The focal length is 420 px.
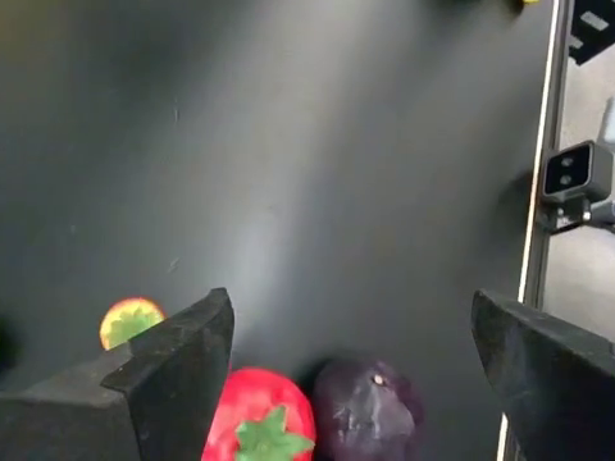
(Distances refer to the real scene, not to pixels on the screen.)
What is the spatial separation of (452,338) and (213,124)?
0.238m

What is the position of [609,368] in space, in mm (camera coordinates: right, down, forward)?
(47, 22, 63)

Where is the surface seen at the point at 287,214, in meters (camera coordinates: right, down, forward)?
(-0.014, -0.011, 0.296)

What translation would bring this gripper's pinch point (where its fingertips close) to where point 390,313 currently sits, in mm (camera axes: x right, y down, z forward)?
(48, 41, 193)

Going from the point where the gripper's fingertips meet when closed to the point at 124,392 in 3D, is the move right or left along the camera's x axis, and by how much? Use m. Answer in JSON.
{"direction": "left", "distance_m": 0.039}

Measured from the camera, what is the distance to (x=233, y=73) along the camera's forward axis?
0.308 metres

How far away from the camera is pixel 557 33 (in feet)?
1.422

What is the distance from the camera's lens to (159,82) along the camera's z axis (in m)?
0.290

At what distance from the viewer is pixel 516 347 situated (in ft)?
0.276

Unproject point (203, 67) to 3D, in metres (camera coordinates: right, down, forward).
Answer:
(-0.075, -0.118, 0.302)

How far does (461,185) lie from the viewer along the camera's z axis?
1.145 ft

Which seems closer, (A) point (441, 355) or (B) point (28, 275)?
(B) point (28, 275)

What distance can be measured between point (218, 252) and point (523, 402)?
219 mm

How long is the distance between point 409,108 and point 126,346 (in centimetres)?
32.5

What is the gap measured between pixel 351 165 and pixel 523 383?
252 mm

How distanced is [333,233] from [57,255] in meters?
0.177

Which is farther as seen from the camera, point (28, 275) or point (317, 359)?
point (317, 359)

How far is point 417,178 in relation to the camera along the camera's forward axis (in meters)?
0.336

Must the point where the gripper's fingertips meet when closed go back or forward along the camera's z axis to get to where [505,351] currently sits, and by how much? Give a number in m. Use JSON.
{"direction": "back", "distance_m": 0.021}

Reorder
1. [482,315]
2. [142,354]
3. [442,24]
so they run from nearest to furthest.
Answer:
[142,354], [482,315], [442,24]

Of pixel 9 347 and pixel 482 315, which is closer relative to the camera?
pixel 482 315

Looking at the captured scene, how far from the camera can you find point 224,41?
312 mm

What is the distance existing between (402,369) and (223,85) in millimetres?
244

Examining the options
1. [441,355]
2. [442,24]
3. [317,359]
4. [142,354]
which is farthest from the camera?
[442,24]

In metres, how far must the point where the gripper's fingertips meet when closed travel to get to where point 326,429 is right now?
0.143

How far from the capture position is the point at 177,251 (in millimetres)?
268

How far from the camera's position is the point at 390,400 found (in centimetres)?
23.2
